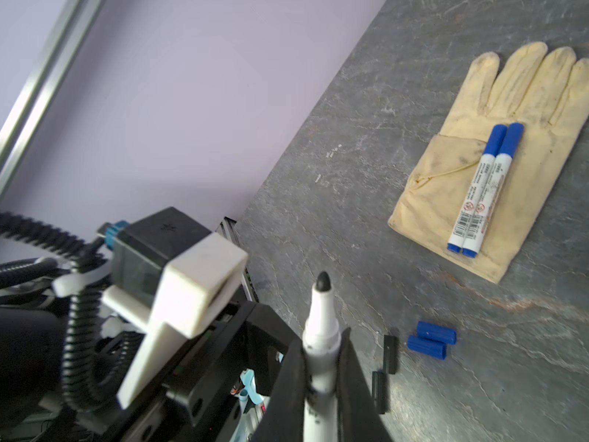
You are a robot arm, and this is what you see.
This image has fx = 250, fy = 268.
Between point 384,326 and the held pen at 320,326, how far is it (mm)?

roughly 240 millimetres

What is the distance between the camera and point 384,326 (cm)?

Looks like 28 centimetres.

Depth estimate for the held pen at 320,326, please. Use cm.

8 centimetres, roughly.

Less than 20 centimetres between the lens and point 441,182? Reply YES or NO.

NO

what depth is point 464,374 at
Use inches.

About 8 inches from the camera.

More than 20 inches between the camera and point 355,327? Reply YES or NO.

NO

